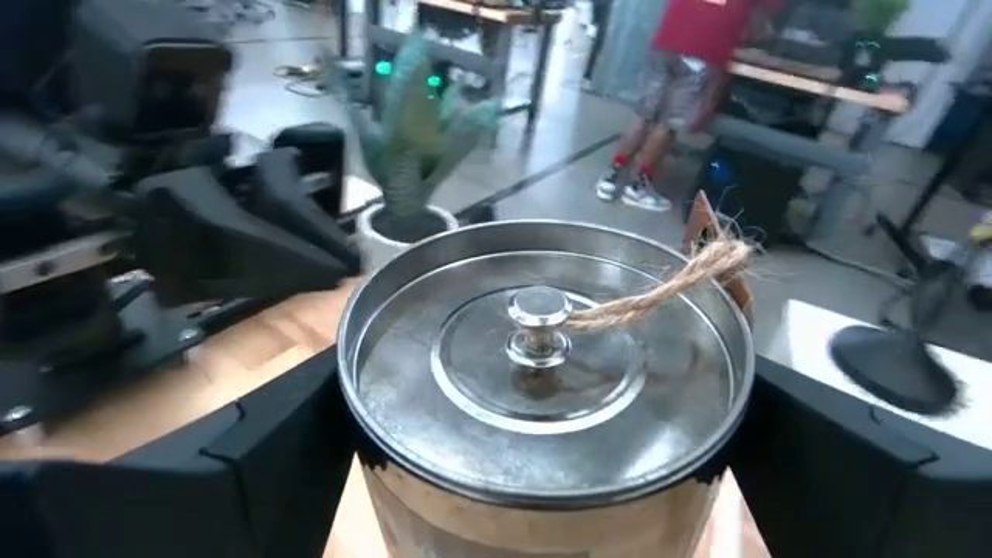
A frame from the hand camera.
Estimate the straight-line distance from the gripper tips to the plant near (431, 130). Approx. 0.331m.
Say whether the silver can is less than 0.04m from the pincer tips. Yes.
